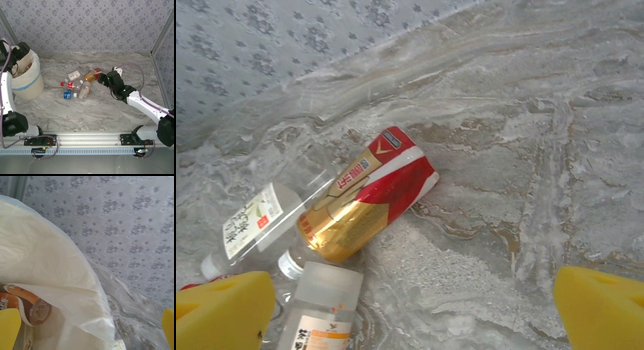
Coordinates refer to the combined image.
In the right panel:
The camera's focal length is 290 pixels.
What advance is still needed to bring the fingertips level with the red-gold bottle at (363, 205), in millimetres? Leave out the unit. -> 155
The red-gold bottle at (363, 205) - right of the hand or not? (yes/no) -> No
